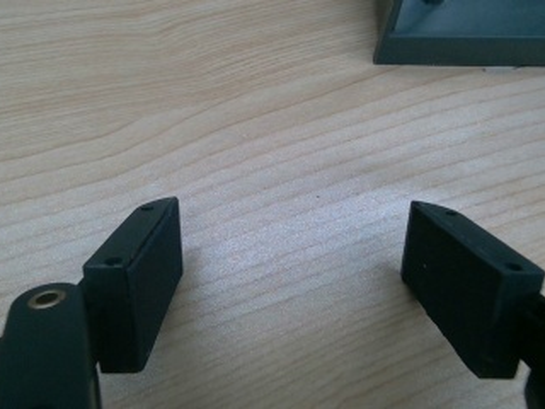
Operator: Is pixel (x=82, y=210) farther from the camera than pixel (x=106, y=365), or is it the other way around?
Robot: pixel (x=82, y=210)
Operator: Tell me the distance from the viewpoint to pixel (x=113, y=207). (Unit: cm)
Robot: 11.8
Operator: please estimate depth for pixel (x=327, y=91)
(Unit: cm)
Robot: 14.6
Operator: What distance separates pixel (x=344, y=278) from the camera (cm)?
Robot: 11.1
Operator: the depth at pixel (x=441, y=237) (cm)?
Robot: 7.8
